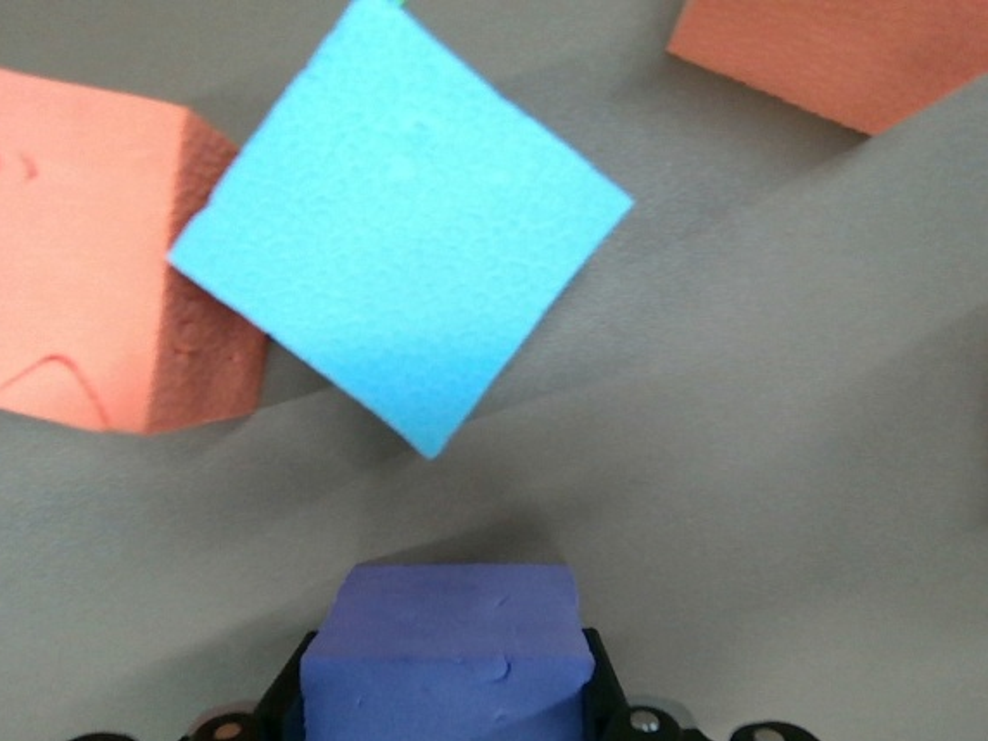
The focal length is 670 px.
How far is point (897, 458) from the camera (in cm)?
18.3
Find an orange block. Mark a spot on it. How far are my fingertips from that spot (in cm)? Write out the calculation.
Where the fingertips would meet: pixel (452, 660), depth ≈ 16.4 cm
Orange block: pixel (71, 185), depth ≈ 11.9 cm
Ahead = object depth - fingertip depth = 11.9 - 16.4 = -4.5 cm
Right of the fingertips ≈ -6.6 cm
Down from the fingertips ≈ -10.1 cm
Distance = sqrt(ahead^2 + right^2 + down^2) = sqrt((-4.5)^2 + (-6.6)^2 + (-10.1)^2) = 12.9 cm
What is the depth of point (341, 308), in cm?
11.9
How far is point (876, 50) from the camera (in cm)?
13.0
